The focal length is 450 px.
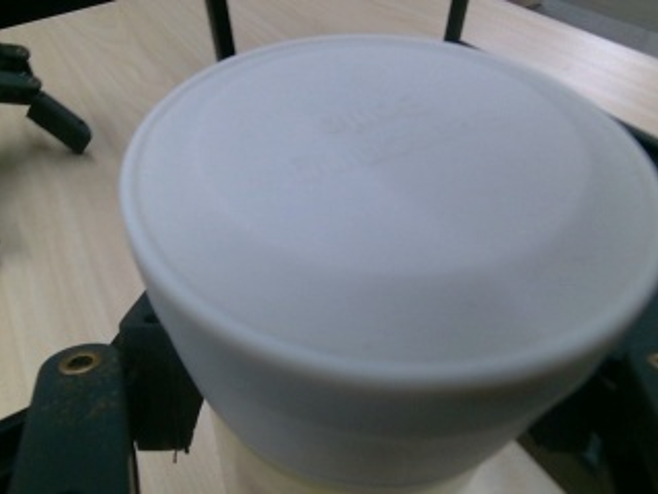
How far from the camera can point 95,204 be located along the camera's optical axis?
0.227 m

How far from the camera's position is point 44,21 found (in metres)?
0.392

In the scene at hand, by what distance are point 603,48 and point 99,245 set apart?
373mm

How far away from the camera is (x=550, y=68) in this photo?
323mm

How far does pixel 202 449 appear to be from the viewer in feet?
0.490

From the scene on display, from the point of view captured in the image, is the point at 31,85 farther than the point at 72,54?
No

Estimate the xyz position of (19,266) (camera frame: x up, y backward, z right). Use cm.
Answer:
(-0.9, -19.9, -14.4)

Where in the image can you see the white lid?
(397, 248)

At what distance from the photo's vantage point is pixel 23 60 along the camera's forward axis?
240 mm

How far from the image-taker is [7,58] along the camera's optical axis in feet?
0.772

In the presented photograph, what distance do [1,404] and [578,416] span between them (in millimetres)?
182

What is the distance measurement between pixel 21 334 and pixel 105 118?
0.538 feet

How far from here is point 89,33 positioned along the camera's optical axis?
1.224 feet

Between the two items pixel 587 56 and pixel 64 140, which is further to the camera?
pixel 587 56

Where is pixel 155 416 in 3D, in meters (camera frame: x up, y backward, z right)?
(-0.029, -0.074, -0.029)

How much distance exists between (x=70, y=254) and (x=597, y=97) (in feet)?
1.065

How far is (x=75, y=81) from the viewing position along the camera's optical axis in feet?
1.043

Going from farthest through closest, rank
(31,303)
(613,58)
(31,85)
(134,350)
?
(613,58) → (31,85) → (31,303) → (134,350)
